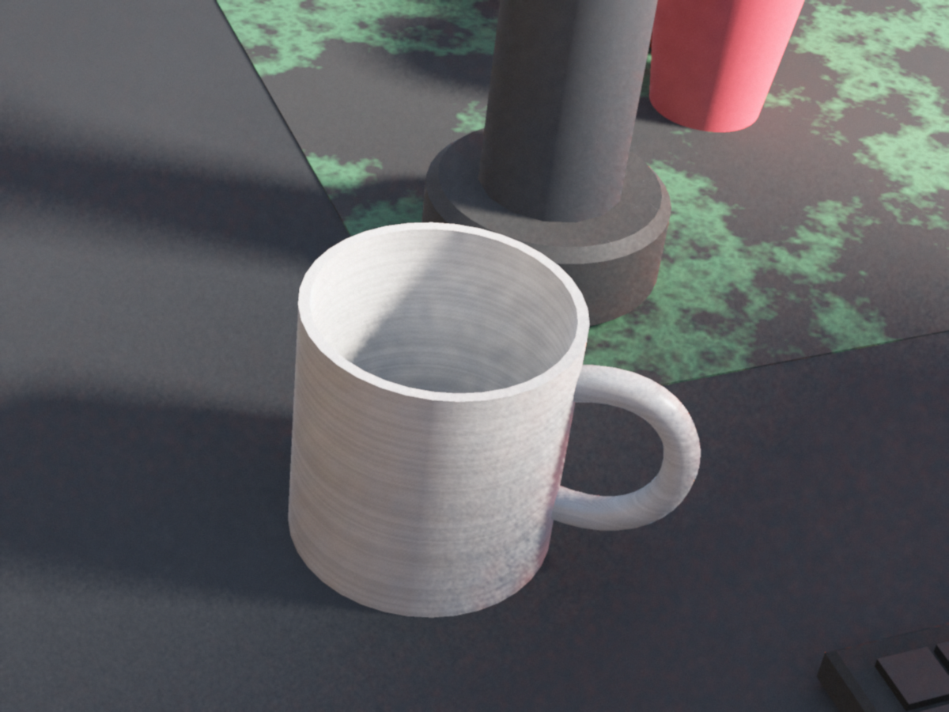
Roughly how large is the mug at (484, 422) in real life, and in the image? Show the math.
Real span ≈ 10.9 cm
Opposite edges: (293, 413), (696, 432)
Apparent span = √((696 − 293)² + (432 − 413)²) = 403 px
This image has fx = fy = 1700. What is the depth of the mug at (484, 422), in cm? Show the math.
Distance = focal length × real span ÷ apparent span = 1700 × 10.9 ÷ 403 = 46.0 cm
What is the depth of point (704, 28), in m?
0.662
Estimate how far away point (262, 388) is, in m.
0.543
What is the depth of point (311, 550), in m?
0.479
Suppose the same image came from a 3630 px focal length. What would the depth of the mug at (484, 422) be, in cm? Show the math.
Distance = focal length × real span ÷ apparent span = 3630 × 10.9 ÷ 403 = 98.2 cm
